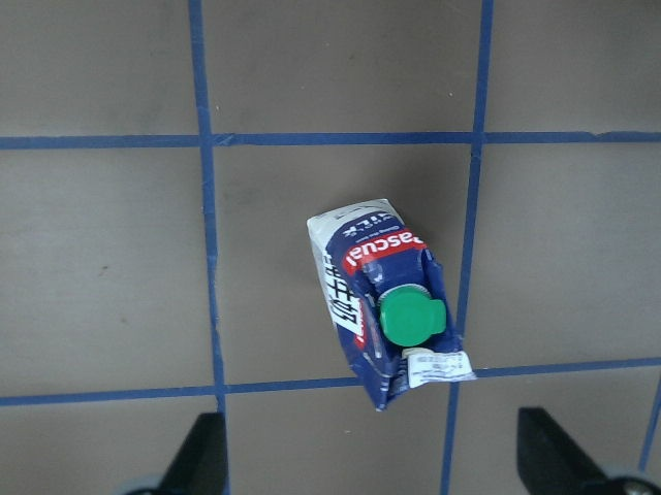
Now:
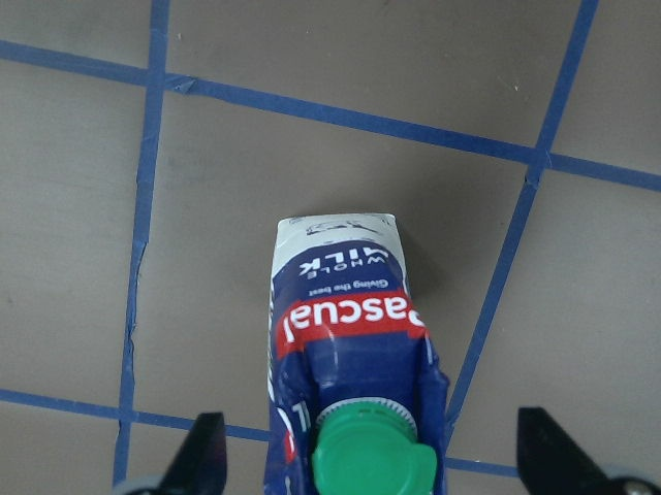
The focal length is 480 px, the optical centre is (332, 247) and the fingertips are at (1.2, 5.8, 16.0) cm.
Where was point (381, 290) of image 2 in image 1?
[396, 231]
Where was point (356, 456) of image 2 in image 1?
[402, 312]
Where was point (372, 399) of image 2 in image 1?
[404, 285]
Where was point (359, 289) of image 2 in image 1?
[383, 233]
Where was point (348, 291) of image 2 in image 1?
[378, 235]
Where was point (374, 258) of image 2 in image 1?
[386, 217]
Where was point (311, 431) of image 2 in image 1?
[376, 307]
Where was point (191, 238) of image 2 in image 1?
[248, 245]
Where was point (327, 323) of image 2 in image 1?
[371, 252]
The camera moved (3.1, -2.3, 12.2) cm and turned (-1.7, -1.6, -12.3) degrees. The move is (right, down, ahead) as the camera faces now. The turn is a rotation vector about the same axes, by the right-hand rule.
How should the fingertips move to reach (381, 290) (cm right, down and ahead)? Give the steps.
Same point in image 1: (396, 231)
Lens distortion: small
With the camera's turn undone = (396, 231) rotated by (1.7, 1.6, 12.3) degrees = (413, 232)
Shift in y = 232 − 290 = -58 px
Pixels from centre = 232 − 247 = -15 px
Depth = (focal length × move down − pixels from centre × move ahead) / shift = (480 × (-2.3) − (-15) × 12.2) / (-58) = (-1104 − (-183)) / (-58) = -921 / (-58) = 15.9 cm
Right of the camera = (x − centre x) × depth / focal length = (381 − 332) × 15.9 / 480 = 1.6 cm
Down from the camera = (y − centre y) × depth / focal length = (290 − 247) × 15.9 / 480 = 1.4 cm
From the fingertips = (right, down, depth) − fingertips = (1.6, 1.4, 15.9) − (1.2, 5.8, 16.0) = (0.4, -4.4, -0.1) cm
If I closed now, would that point be between the fingertips? no
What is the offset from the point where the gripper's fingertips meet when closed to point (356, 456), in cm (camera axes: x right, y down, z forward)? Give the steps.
Same point in image 1: (402, 312)
Lens distortion: small
With the camera's turn undone = (402, 312) rotated by (1.7, 1.6, 12.3) degrees = (401, 313)
Shift in y = 313 − 456 = -143 px
Pixels from centre = 313 − 247 = 66 px
Depth = (focal length × move down − pixels from centre × move ahead) / shift = (480 × (-2.3) − 66 × 12.2) / (-143) = (-1104 − 805.2) / (-143) = -1909.2 / (-143) = 13.4 cm
Right of the camera = (x − centre x) × depth / focal length = (356 − 332) × 13.4 / 480 = 0.7 cm
Down from the camera = (y − centre y) × depth / focal length = (456 − 247) × 13.4 / 480 = 5.8 cm
From the fingertips = (right, down, depth) − fingertips = (0.7, 5.8, 13.4) − (1.2, 5.8, 16.0) = (-0.5, 0.0, -2.6) cm
If I closed now, would that point be between the fingertips? maybe
